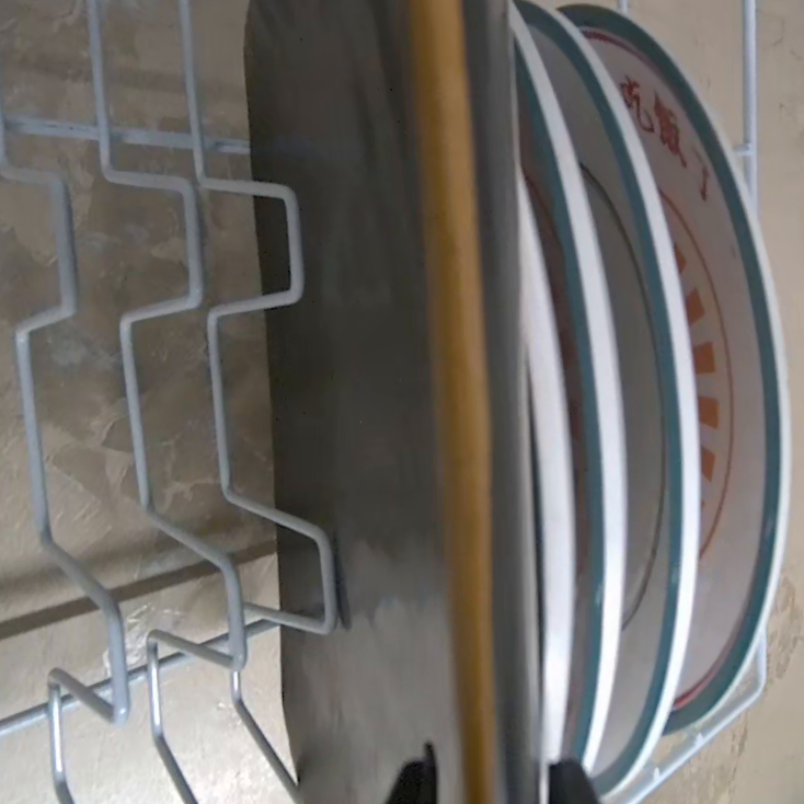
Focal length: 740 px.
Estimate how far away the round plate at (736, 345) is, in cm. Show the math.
Physical size ≈ 13.2 cm
Edge pixels: (651, 37), (744, 669)
Size in the image = √((744 − 651)² + (669 − 37)²) = 639 px
Distance from the camera = focal length × physical size ÷ size in the image = 740 × 13.2 ÷ 639 = 15.3 cm
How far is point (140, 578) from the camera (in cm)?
23.9
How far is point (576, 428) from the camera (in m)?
0.123
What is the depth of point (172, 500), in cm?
24.5
